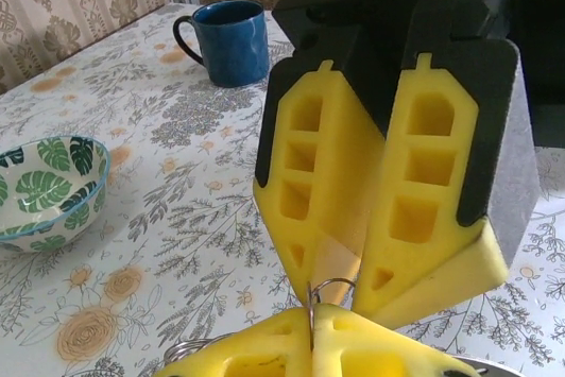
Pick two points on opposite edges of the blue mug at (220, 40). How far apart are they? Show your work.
Real span ≈ 11.2 cm
Opposite edges: (215, 3), (227, 87)
Apparent span = √((227 - 215)² + (87 - 3)²) = 85 px
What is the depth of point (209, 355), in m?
0.071
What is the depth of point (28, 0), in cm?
59.1
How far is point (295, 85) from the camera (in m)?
0.118
